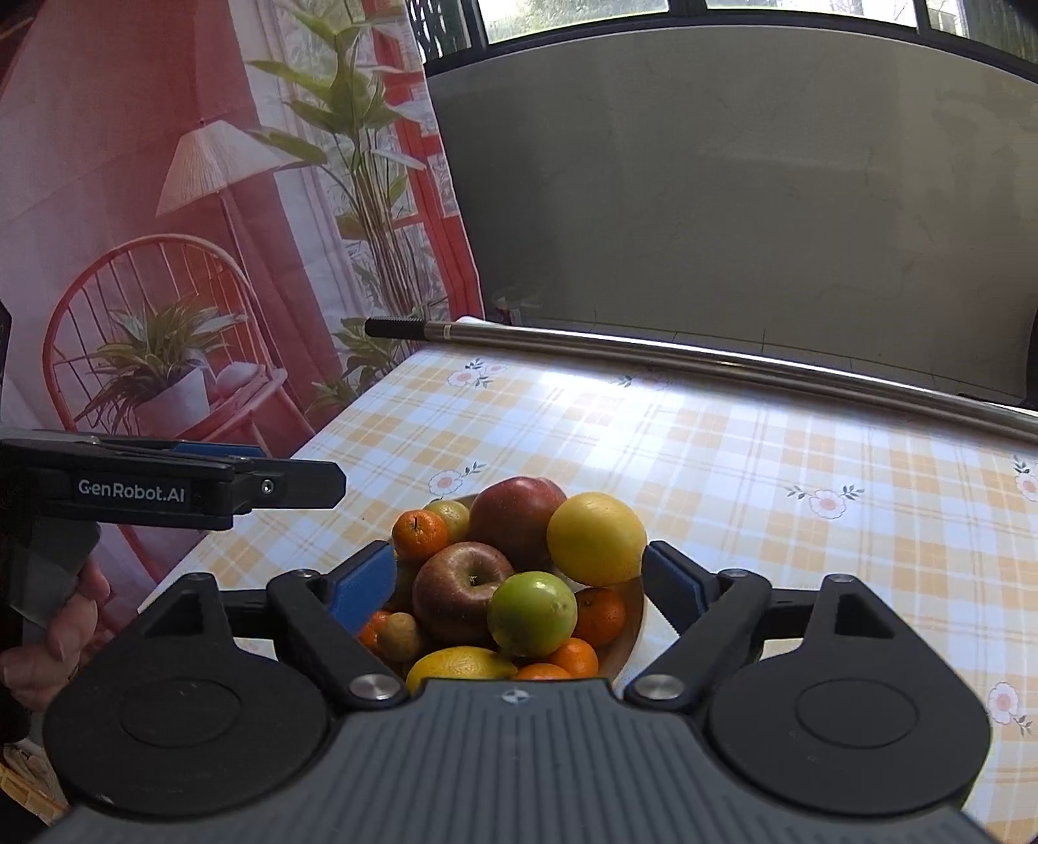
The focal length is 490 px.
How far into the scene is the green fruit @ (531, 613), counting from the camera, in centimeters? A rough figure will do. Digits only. 22
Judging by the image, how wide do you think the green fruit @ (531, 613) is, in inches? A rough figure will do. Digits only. 2
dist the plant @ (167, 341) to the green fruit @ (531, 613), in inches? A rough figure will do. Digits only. 30
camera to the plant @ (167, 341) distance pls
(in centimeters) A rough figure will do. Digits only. 64
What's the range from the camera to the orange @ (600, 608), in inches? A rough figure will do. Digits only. 10
